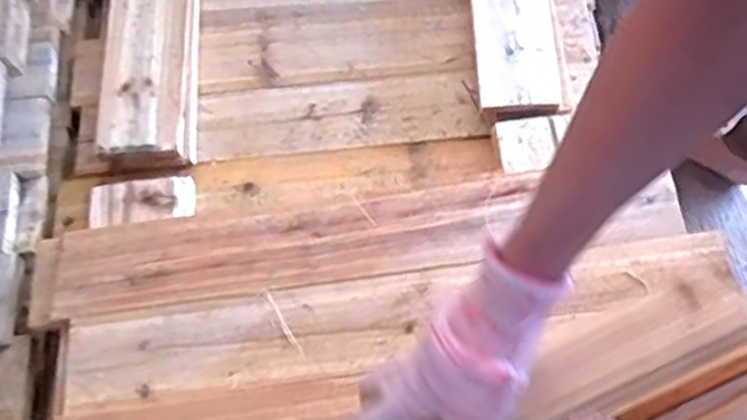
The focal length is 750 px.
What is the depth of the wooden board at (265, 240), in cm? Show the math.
Endpoints: (56, 280), (510, 213)
Actual size ~ 36.1 cm
Size in pixels = sqrt((510 - 56)**2 + (280 - 213)**2) = 459 px
Distance from the camera = focal length * actual size / size in pixels = 750 * 36.1 / 459 = 59.0 cm
